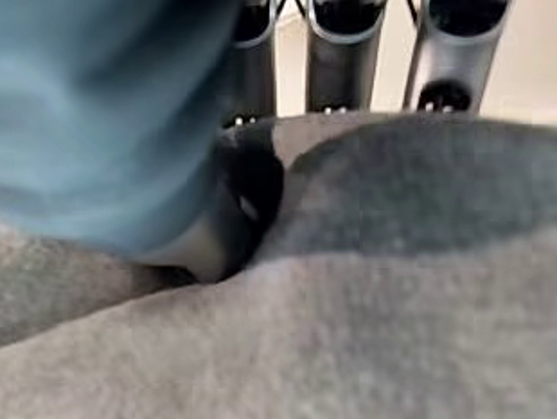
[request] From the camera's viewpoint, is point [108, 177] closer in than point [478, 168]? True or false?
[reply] true
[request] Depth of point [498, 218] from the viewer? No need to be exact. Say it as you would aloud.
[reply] nine centimetres
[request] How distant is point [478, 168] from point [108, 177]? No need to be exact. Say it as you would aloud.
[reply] six centimetres
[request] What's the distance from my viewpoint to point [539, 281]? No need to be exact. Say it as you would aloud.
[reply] nine centimetres
